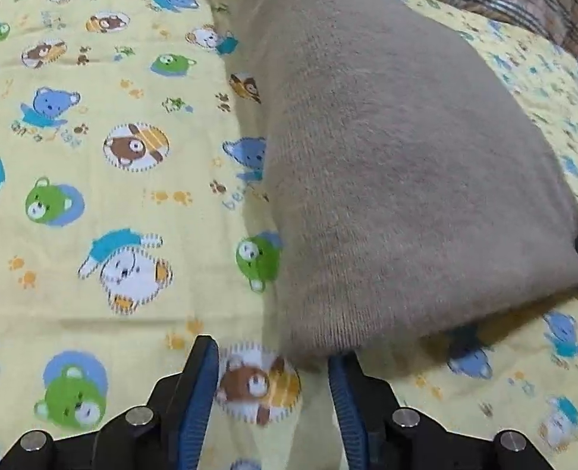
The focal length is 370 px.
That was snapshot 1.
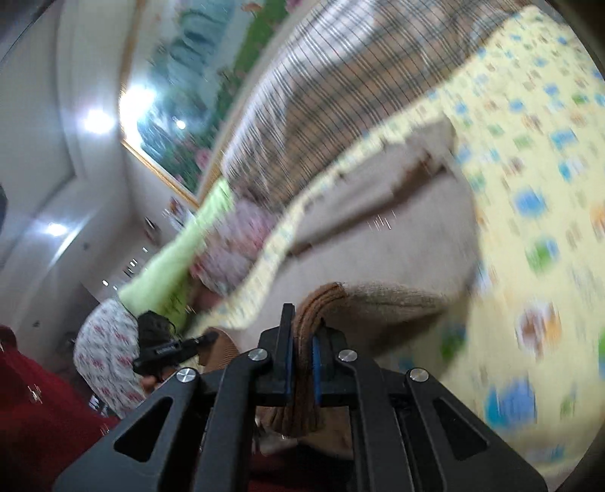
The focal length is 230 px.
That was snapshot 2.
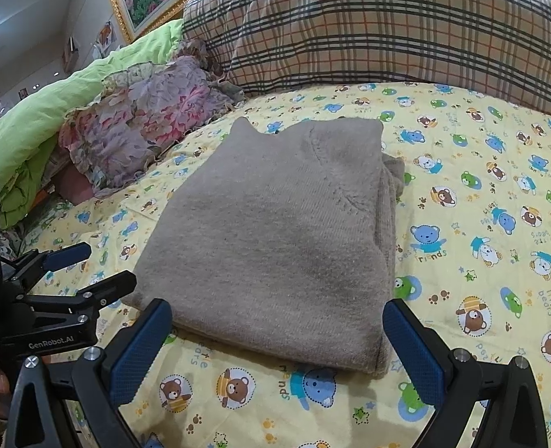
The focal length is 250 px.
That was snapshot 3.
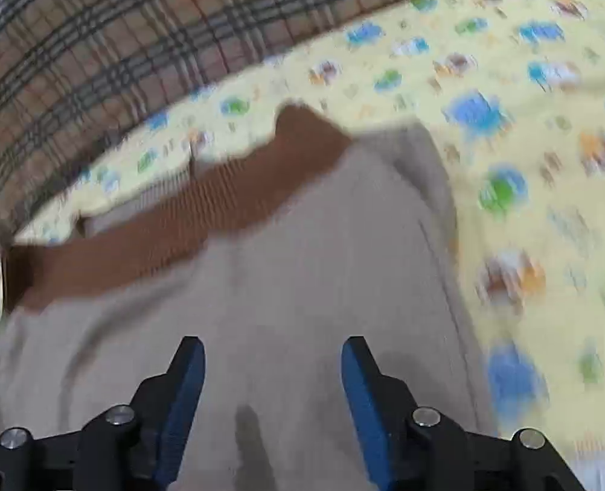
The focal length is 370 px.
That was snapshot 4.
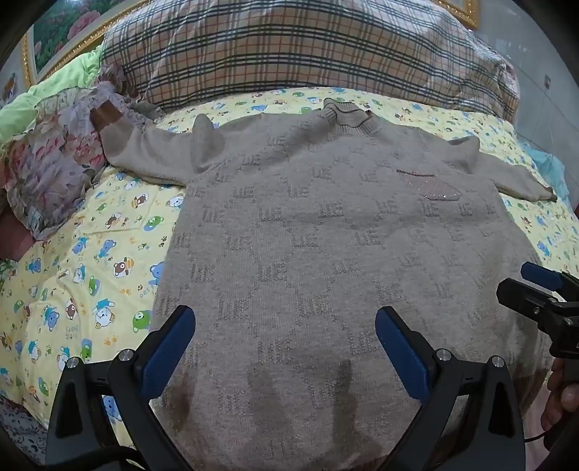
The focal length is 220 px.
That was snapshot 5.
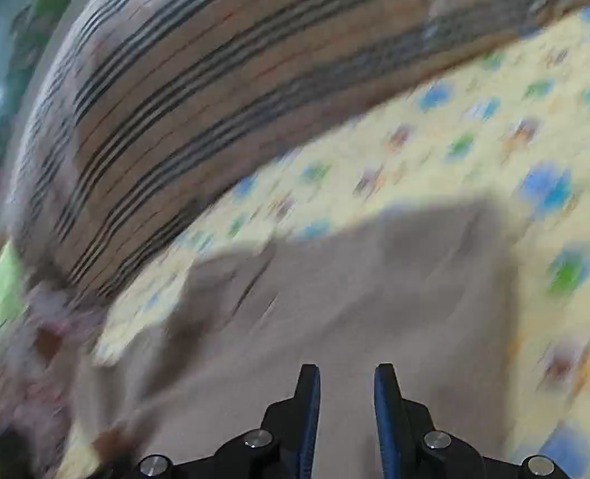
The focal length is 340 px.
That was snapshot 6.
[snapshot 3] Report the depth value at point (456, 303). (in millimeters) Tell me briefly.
Somewhere near 146 mm.

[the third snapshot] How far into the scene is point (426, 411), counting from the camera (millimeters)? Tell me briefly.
Its depth is about 104 mm.

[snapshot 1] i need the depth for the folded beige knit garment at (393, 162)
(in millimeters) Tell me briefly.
Estimated at 119 mm.

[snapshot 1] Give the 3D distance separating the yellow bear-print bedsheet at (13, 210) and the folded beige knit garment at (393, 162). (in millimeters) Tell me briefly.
Somewhere around 141 mm.

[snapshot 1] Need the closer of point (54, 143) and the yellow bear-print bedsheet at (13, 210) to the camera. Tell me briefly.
The yellow bear-print bedsheet at (13, 210) is closest.

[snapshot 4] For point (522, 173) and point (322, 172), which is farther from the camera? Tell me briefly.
Point (322, 172) is deeper.

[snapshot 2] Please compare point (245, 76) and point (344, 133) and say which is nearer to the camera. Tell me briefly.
Point (344, 133) is in front.

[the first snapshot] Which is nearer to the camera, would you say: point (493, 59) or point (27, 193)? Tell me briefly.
It's point (27, 193).

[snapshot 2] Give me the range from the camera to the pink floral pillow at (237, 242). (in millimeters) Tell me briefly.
That's 880 mm.

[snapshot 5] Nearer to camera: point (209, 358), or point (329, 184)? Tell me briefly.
The nearer one is point (209, 358).

